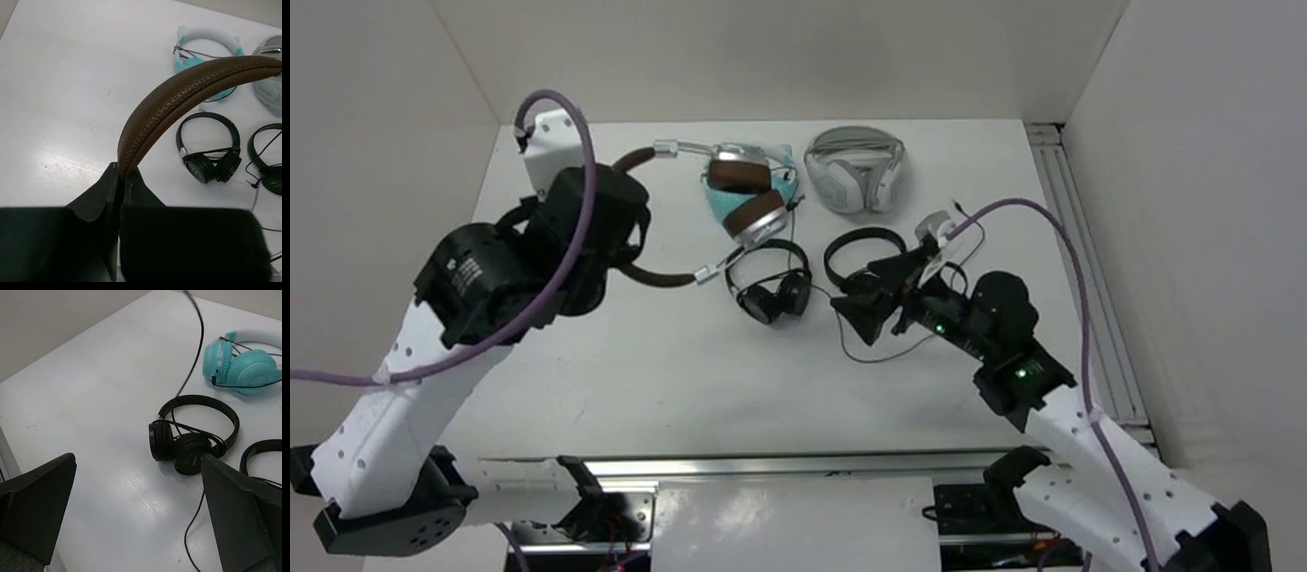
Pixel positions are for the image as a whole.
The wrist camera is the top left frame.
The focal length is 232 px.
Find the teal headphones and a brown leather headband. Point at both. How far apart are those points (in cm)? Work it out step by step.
Teal headphones: at (204, 47), depth ≈ 61.0 cm
Brown leather headband: at (181, 88), depth ≈ 10.9 cm
Gap in the image plane ≈ 28.3 cm
Depth gap = 61.0 - 10.9 = 50.1 cm
Straight-line distance = sqrt(gap in the image plane^2 + depth gap^2) = sqrt(28.3^2 + 50.1^2) = 57.5 cm
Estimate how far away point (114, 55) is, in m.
0.588
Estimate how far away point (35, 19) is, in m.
0.595
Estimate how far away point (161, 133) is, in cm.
11.3
